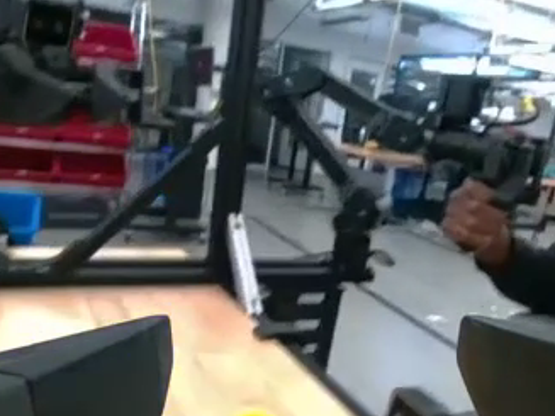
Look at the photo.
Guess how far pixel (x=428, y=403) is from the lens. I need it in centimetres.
roughly 42.4 cm
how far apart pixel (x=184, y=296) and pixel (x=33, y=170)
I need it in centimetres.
roughly 343.2 cm
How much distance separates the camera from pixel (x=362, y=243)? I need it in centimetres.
roughly 91.8 cm
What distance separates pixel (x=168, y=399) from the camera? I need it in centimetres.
roughly 47.6 cm
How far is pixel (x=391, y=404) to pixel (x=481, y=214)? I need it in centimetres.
roughly 30.0 cm
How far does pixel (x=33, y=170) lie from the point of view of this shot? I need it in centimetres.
roughly 378.0 cm
